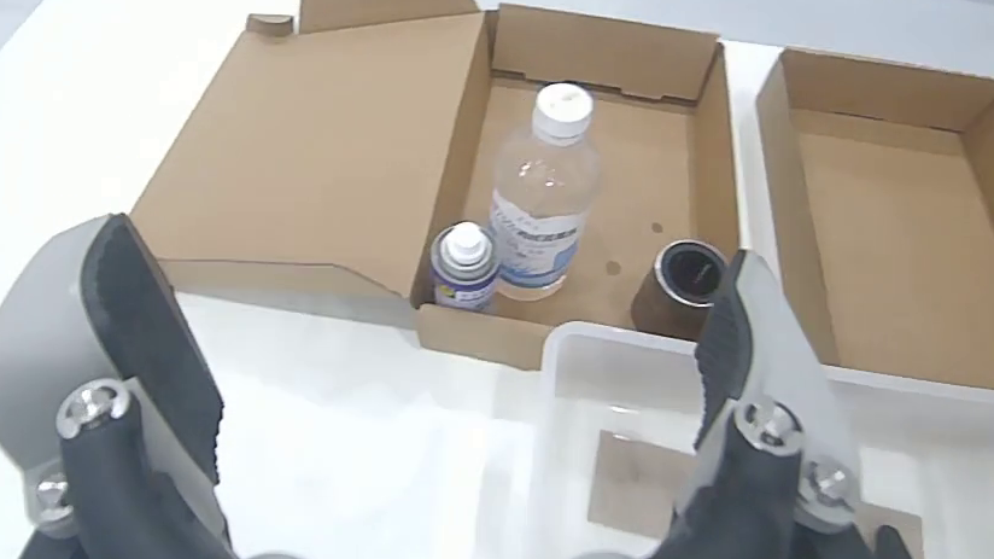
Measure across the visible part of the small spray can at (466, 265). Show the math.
Real size ≈ 4.1 cm
Opposite edges: (431, 265), (497, 265)
Apparent size = 497 − 431 = 66 px
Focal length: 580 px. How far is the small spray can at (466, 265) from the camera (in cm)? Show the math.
Depth = focal length × real size ÷ apparent size = 580 × 4.1 ÷ 66 = 36.0 cm
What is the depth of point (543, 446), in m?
0.30
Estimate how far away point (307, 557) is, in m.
0.35
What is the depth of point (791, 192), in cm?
44.8
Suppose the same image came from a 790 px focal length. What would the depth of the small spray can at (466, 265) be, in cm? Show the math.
Depth = focal length × real size ÷ apparent size = 790 × 4.1 ÷ 66 = 49.1 cm
